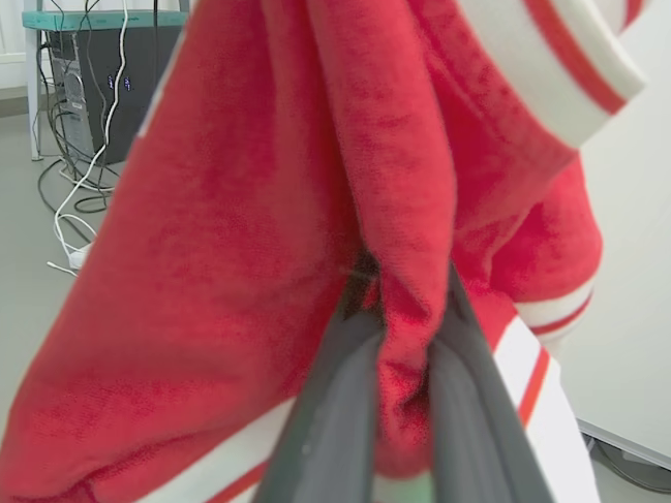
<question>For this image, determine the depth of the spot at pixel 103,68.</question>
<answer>5.4 feet</answer>
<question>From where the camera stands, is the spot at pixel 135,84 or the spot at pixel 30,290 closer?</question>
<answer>the spot at pixel 30,290</answer>
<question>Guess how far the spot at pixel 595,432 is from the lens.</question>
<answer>2.3 feet</answer>
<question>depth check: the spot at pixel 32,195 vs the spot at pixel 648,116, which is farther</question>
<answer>the spot at pixel 32,195</answer>
